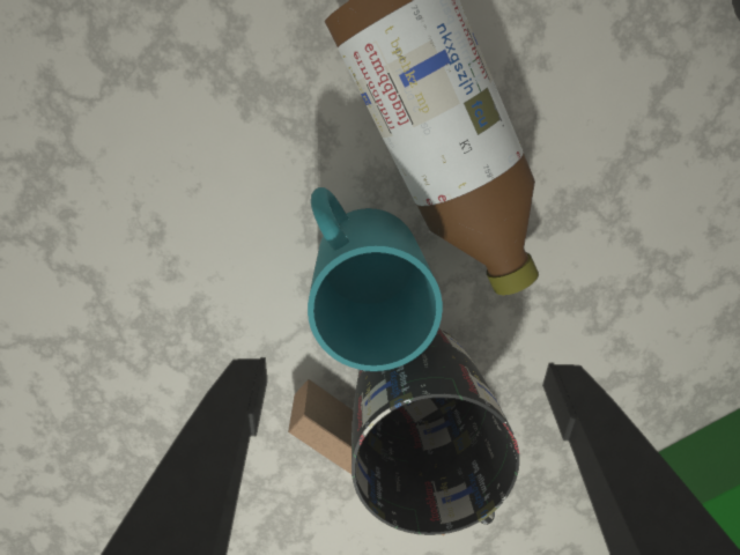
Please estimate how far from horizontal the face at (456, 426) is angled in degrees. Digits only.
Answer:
84
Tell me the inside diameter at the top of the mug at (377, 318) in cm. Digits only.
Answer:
6.4
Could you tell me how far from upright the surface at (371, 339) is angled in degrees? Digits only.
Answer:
1
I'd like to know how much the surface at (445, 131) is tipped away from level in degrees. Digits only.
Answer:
7
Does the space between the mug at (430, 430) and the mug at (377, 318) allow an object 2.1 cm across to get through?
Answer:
No
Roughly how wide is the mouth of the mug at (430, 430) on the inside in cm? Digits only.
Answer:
9.1
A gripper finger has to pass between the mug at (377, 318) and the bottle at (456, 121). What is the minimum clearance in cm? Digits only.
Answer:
1.1
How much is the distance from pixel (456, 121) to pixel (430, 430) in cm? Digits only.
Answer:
23.0
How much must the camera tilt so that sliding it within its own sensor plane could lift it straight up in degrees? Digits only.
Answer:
71
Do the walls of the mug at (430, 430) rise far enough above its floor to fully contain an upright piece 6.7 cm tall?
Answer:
Yes
